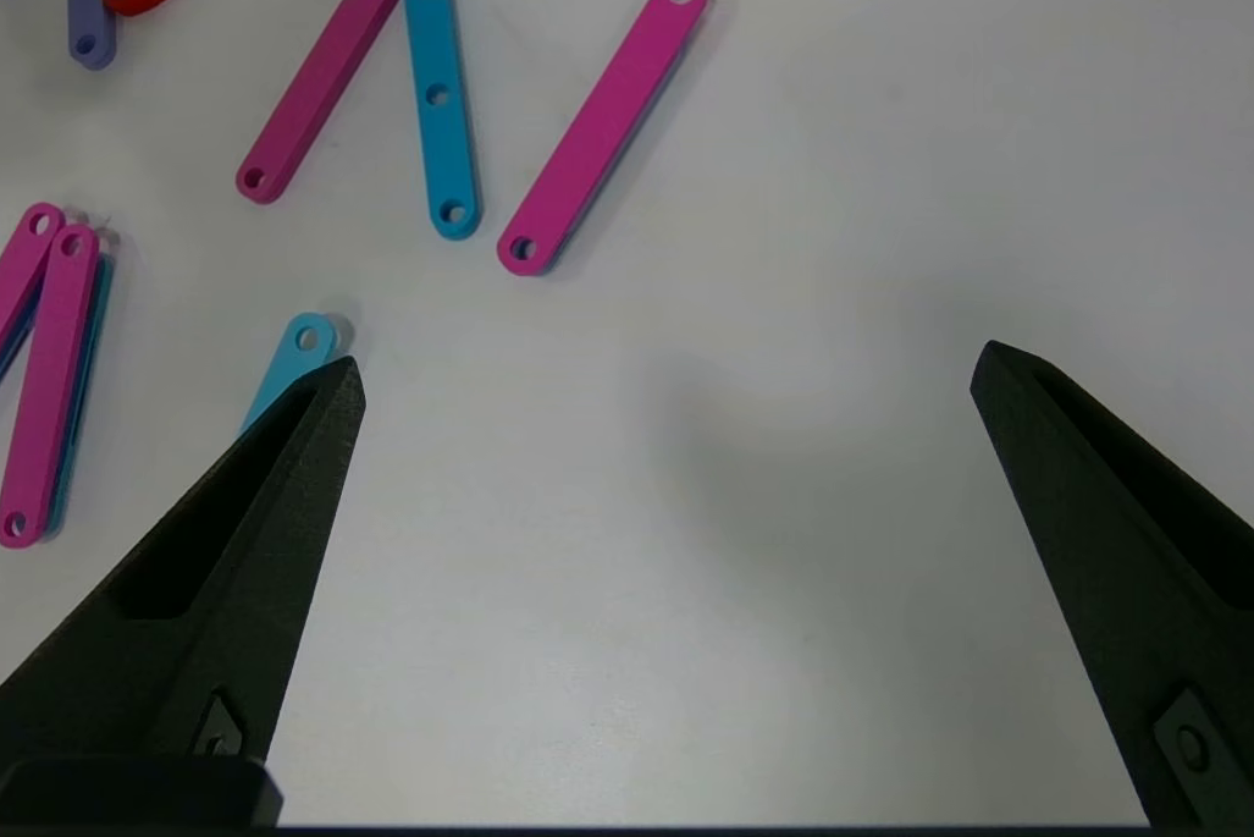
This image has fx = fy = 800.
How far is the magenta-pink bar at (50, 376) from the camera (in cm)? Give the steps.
Actual size ≈ 12.9 cm
Endpoints: (17, 547), (80, 223)
Size in the image = √((80 - 17)² + (547 - 223)²) = 330 px
Distance = focal length × actual size / size in the image = 800 × 12.9 / 330 = 31.3 cm
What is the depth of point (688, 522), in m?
0.27
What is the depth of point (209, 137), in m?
0.33
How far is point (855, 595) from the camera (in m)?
0.25
